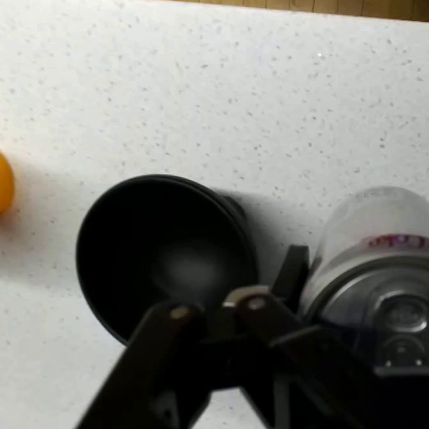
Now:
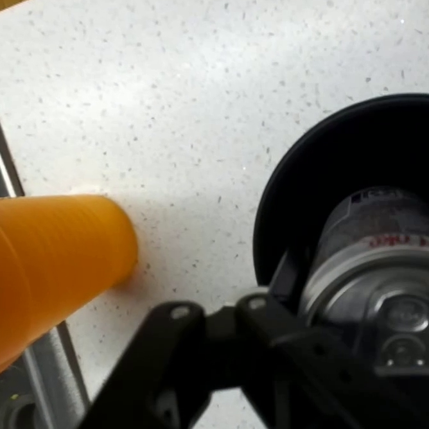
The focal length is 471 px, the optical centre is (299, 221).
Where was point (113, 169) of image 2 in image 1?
[9, 133]
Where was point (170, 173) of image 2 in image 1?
[51, 151]
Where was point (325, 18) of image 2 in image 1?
[184, 92]
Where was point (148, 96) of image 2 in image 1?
[49, 92]
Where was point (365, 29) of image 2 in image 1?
[206, 110]
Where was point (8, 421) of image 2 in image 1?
out of view
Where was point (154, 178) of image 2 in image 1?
[38, 151]
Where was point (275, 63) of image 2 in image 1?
[144, 107]
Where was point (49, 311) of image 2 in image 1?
out of view
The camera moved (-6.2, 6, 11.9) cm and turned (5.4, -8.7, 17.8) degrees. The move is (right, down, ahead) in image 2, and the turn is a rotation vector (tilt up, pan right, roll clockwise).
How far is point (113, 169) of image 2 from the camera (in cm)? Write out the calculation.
Same point in image 1: (9, 133)
Lens distortion: small
Without the rotation = (9, 133) rotated by (-5.4, 8.7, -17.8) degrees = (95, 257)
Shift in y = 257 − 169 = 88 px
Pixels from centre = 257 − 221 = 36 px
Depth = (focal length × move down − pixels from centre × move ahead) ÷ shift = (471 × 6 − 36 × 11.9) ÷ 88 = (2826 − 428.4) ÷ 88 = 2397.6 ÷ 88 = 27.2 cm
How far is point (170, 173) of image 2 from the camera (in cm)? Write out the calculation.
Same point in image 1: (51, 151)
Lens distortion: small
Without the rotation = (51, 151) rotated by (-5.4, 8.7, -17.8) degrees = (134, 261)
Shift in y = 261 − 173 = 88 px
Pixels from centre = 261 − 221 = 40 px
Depth = (focal length × move down − pixels from centre × move ahead) ÷ shift = (471 × 6 − 40 × 11.9) ÷ 88 = (2826 − 476) ÷ 88 = 2350 ÷ 88 = 26.7 cm
